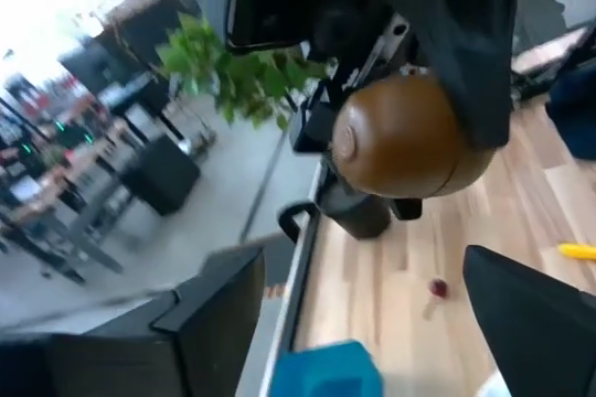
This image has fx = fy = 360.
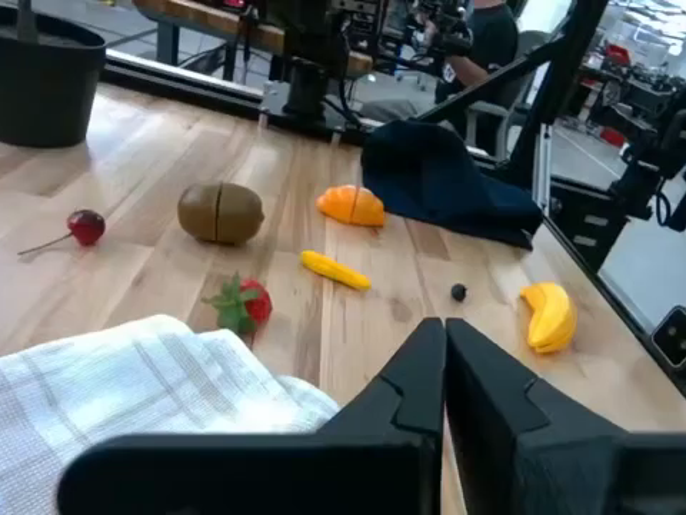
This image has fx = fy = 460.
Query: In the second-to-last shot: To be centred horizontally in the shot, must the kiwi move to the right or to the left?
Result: left
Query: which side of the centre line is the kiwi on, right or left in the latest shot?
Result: left
